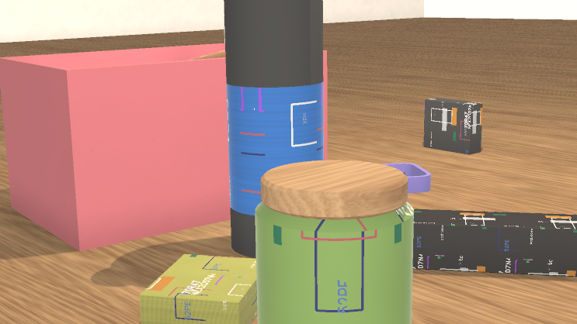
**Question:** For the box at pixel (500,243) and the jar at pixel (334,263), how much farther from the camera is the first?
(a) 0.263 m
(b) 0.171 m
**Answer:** (a) 0.263 m

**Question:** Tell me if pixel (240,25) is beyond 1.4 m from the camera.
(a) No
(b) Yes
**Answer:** (a) No

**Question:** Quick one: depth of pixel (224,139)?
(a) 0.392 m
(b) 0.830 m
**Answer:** (b) 0.830 m

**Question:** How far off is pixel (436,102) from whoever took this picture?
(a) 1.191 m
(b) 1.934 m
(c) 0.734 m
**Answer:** (a) 1.191 m

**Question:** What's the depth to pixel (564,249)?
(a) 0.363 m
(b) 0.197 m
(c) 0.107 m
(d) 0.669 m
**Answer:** (d) 0.669 m

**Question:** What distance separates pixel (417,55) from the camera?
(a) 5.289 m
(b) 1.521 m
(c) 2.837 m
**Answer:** (c) 2.837 m

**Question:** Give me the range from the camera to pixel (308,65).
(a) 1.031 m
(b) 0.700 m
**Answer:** (b) 0.700 m

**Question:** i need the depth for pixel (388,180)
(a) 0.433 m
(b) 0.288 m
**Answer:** (a) 0.433 m

